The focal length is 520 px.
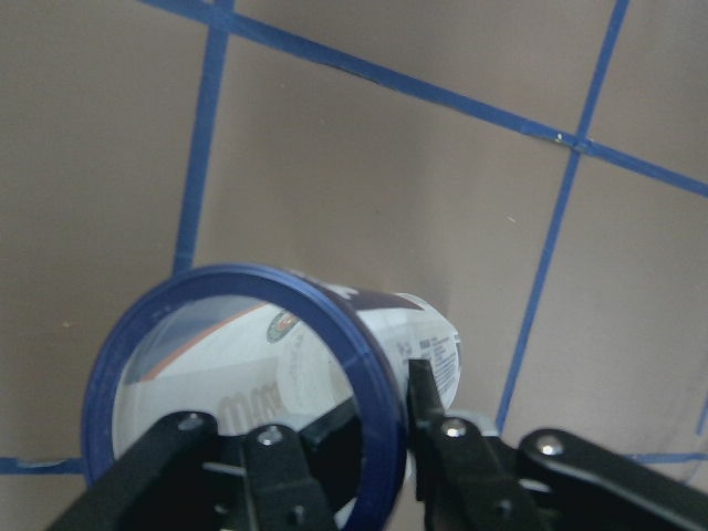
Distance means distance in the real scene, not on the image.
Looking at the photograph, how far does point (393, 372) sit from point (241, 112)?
0.588 feet

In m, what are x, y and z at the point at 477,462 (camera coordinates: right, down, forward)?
(0.022, 0.038, 0.099)

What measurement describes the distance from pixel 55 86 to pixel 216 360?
15.1 cm

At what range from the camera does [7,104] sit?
0.223m

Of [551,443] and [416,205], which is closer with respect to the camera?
[551,443]

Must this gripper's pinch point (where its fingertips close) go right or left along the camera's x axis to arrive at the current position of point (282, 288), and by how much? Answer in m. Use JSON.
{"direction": "left", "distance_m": 0.032}

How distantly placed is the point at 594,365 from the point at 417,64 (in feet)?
0.898

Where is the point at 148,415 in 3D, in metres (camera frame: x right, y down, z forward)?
(-0.066, 0.047, 0.159)

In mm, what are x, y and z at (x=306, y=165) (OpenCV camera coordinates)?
(-30, -54, 282)

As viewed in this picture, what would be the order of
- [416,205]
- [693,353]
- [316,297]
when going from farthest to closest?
1. [693,353]
2. [416,205]
3. [316,297]

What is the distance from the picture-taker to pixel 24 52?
0.725ft

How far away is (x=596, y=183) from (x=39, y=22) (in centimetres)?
34.2

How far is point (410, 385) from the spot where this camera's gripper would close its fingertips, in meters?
0.019

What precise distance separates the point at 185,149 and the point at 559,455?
0.220 meters

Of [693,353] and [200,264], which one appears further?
[693,353]

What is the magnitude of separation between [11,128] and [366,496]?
218 millimetres

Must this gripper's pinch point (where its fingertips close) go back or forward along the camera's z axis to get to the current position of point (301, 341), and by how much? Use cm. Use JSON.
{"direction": "forward", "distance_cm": 4.5}

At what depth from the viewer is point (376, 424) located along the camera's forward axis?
0.126 metres

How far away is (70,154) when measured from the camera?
0.777ft

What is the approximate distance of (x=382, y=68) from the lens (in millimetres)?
285

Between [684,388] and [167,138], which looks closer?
[167,138]

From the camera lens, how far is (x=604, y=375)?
41.9 centimetres

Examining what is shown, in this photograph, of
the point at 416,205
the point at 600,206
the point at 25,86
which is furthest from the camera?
the point at 600,206

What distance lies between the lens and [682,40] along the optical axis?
14.50 inches

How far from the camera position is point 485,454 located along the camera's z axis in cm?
10.2

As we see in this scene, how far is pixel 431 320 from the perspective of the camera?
27.0cm

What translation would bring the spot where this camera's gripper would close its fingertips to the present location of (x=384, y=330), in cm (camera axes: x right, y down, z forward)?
(-0.4, -1.5, 2.6)
